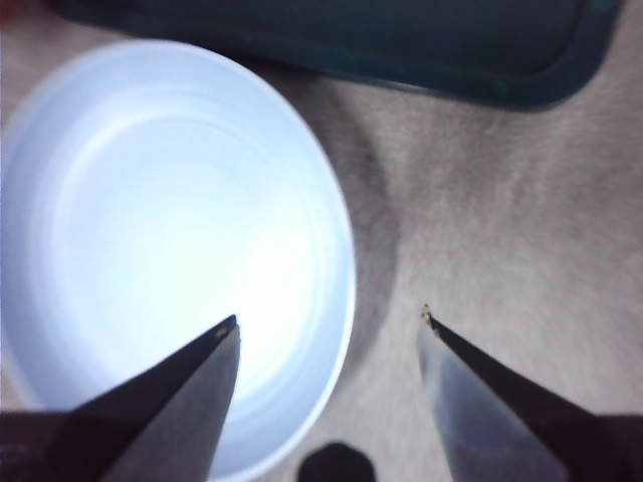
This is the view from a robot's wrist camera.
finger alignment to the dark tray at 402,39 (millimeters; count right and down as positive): (28, -81)
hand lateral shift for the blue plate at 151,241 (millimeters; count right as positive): -90
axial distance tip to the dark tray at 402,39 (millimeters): 92
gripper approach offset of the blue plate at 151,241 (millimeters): 107
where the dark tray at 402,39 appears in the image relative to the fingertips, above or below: above
